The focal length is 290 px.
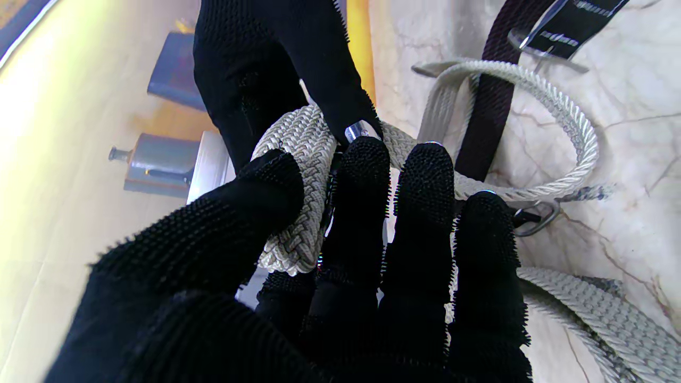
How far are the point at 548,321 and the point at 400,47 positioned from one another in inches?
18.70

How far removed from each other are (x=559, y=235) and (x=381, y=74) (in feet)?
1.679

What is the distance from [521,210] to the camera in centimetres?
20.4

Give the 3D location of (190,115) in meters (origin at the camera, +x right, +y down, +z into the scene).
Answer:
(-0.243, -0.146, 0.494)

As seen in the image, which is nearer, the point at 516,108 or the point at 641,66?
the point at 641,66

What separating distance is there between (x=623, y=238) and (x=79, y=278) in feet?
1.705

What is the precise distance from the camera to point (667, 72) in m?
0.138

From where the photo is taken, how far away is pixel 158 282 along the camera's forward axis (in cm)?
5.4

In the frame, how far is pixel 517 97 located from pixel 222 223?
0.846 feet

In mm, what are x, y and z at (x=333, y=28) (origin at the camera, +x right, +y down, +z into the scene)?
(0, -69, 116)

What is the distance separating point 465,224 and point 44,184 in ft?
1.719

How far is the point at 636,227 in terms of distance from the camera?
0.485ft

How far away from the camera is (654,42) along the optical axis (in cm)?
14.3

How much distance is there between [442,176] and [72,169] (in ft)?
1.674

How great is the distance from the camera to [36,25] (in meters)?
0.492

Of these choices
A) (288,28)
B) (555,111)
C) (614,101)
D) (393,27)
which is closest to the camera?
(288,28)

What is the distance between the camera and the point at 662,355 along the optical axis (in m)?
0.120

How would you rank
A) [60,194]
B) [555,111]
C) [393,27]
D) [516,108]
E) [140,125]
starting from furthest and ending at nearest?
[393,27], [140,125], [60,194], [516,108], [555,111]

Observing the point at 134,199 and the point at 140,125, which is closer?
the point at 134,199

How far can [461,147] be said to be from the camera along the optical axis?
257 millimetres

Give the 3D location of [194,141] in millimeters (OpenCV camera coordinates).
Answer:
(-228, -99, 477)

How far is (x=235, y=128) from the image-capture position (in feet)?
0.476

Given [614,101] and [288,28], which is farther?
[614,101]
